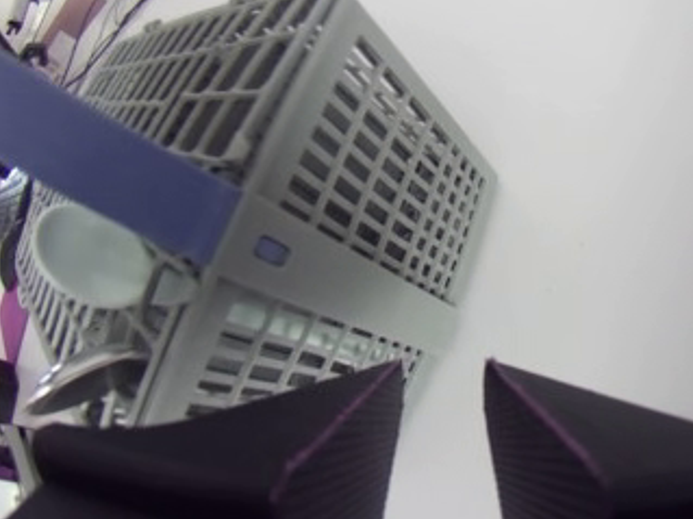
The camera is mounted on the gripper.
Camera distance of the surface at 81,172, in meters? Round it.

0.08 meters.

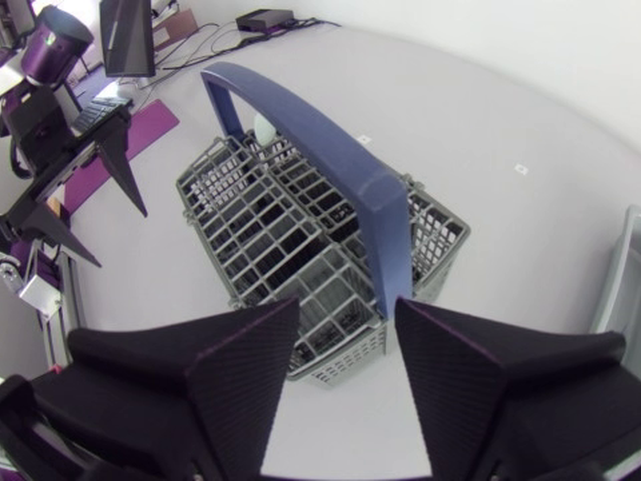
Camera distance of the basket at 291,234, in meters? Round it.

0.20 meters.

